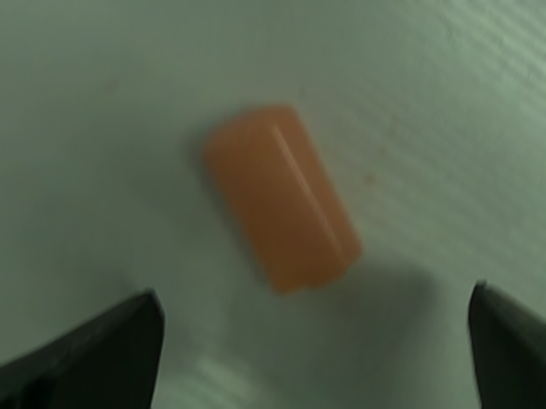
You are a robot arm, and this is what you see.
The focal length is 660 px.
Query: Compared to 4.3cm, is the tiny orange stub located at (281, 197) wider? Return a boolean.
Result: False
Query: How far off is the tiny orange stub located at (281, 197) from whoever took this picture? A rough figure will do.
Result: About 15cm
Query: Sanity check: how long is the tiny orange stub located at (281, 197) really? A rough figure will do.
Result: About 4cm
